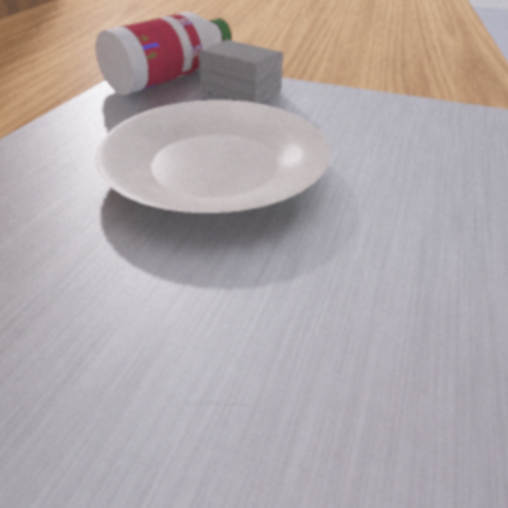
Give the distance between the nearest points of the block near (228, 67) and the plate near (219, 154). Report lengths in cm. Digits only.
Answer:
3
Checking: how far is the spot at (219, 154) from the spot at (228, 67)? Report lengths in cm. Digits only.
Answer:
11
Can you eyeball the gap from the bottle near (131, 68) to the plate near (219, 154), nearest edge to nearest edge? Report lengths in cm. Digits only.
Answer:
6
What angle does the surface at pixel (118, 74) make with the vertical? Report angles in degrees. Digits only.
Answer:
0
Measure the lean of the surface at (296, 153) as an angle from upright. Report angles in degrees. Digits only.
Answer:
67
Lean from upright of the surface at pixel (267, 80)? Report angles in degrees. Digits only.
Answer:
0
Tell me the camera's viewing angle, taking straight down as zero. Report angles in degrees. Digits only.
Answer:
49
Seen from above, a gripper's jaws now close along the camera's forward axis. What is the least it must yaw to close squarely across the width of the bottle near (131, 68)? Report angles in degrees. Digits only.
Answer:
48
